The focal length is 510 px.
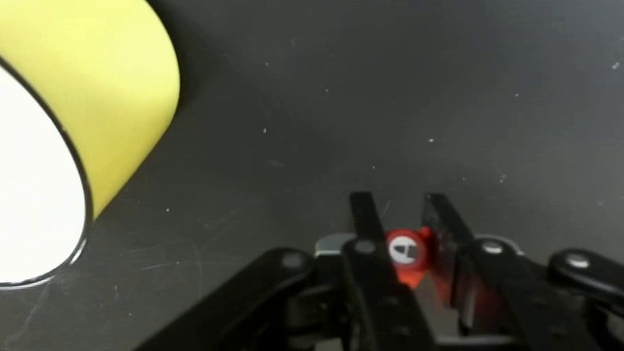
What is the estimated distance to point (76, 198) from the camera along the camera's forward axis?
14.4 centimetres

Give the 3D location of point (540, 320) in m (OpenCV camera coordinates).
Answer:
(0.041, 0.026, 0.093)

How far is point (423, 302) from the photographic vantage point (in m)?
0.272

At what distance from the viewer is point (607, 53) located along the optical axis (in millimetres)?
186

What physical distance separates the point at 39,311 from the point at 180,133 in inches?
7.21

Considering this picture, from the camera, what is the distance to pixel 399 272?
152 mm

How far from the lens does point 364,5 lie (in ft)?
0.619

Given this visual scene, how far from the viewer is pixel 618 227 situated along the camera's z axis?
0.748 ft

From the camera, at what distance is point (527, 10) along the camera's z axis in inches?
7.16

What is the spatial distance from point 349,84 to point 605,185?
0.385 ft

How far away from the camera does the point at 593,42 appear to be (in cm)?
18.5

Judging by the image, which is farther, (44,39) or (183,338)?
(44,39)

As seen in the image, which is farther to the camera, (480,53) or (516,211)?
(516,211)

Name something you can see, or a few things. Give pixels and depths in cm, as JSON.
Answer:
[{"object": "mug cup", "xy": [33, 103], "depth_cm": 12.8}, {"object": "table", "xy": [453, 57], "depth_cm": 19.5}, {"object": "marker", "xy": [405, 253], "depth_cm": 15.7}]

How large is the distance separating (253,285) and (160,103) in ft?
0.356

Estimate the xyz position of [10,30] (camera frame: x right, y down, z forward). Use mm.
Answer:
(-78, -37, 131)

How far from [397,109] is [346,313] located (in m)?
0.113
